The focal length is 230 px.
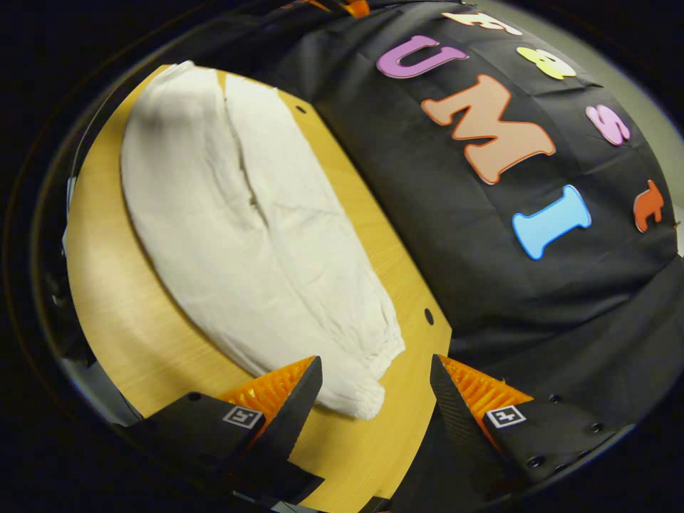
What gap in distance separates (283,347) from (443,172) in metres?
0.669

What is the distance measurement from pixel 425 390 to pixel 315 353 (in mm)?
322

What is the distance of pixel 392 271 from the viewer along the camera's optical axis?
0.566 meters

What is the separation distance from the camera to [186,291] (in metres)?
0.162

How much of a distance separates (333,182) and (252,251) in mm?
400

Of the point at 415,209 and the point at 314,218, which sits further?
the point at 415,209

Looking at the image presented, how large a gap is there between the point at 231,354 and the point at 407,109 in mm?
826

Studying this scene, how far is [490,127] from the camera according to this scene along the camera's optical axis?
0.458 m

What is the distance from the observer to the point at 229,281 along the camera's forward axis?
0.200m

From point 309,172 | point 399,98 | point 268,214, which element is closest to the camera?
point 268,214

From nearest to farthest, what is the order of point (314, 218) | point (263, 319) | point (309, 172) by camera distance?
point (263, 319), point (314, 218), point (309, 172)

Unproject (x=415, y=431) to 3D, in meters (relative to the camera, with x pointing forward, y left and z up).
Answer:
(0.280, -0.114, -0.361)

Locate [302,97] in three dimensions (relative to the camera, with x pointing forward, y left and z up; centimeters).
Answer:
(69.2, 19.1, 71.0)

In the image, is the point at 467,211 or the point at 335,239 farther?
the point at 467,211

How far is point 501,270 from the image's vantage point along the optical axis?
22.92 inches

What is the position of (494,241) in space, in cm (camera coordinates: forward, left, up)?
(57.3, -45.2, 5.6)

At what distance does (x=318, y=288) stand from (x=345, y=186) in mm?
421

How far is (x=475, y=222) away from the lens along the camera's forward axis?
0.592 meters

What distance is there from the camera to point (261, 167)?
32.3 cm

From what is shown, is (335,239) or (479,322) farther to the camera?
(479,322)

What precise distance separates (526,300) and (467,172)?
511 millimetres

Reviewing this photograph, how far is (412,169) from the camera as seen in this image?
65.7 cm

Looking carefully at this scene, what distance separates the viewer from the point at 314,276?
0.304 metres
